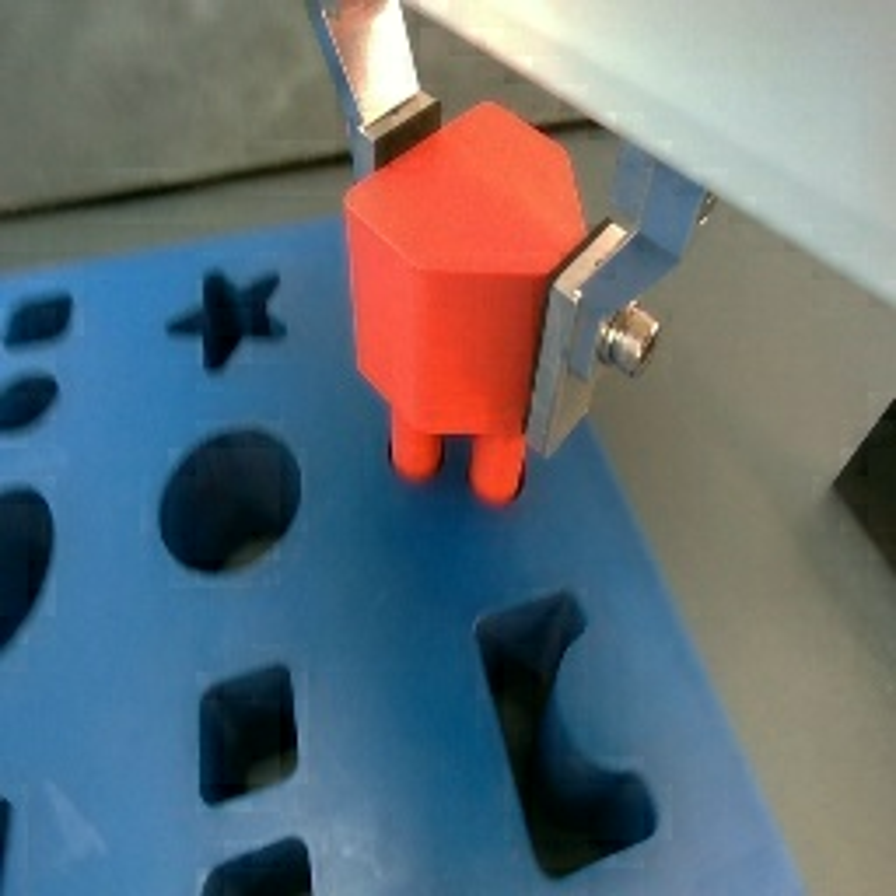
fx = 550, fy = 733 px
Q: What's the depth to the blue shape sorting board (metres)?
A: About 0.143 meters from the camera.
